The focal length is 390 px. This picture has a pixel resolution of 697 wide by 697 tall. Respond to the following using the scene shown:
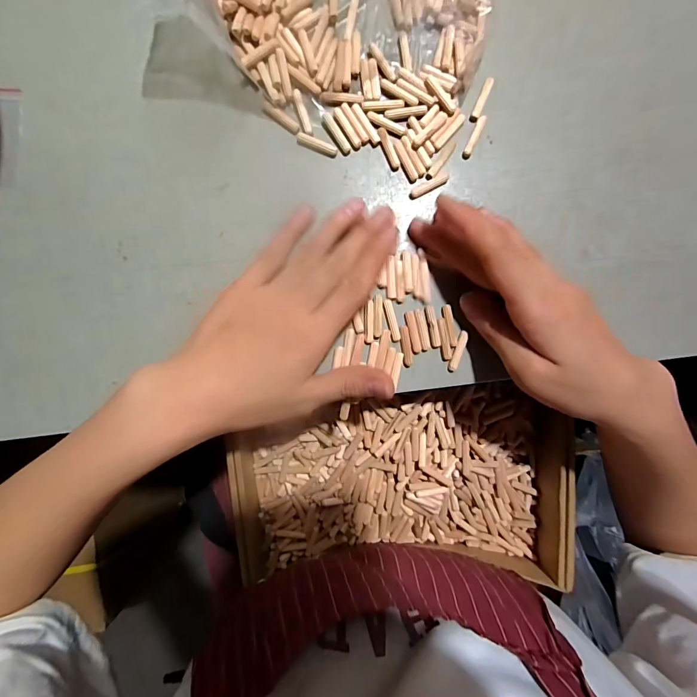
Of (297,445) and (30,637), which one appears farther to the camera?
(297,445)

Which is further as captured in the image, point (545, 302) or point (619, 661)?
point (619, 661)

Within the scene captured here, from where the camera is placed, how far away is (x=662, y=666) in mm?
253

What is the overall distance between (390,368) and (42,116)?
296 mm

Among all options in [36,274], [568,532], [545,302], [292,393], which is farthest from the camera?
[568,532]

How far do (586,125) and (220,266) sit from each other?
275mm

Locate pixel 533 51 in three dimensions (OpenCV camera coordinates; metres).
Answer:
(0.129, -0.207, 0.271)

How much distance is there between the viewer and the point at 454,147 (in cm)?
27.2

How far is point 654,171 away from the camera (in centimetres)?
27.8

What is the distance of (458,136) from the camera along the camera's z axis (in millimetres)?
271

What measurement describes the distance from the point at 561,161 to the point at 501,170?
0.137ft

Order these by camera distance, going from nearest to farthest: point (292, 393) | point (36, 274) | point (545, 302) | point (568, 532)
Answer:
point (545, 302)
point (292, 393)
point (36, 274)
point (568, 532)

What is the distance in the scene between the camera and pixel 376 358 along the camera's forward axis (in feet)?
0.890

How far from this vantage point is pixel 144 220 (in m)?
0.270

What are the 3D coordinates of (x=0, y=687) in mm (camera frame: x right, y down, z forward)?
(-182, 178, 203)

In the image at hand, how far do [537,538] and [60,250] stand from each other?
0.463m

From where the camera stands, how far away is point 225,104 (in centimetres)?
27.0

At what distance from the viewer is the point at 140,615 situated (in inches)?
46.97

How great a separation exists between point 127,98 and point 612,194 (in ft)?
1.142

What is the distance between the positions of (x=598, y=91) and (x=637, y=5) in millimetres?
72

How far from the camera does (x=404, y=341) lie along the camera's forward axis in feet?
0.898

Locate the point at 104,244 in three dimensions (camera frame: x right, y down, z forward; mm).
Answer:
(-169, -72, 268)

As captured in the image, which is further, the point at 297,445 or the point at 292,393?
the point at 297,445
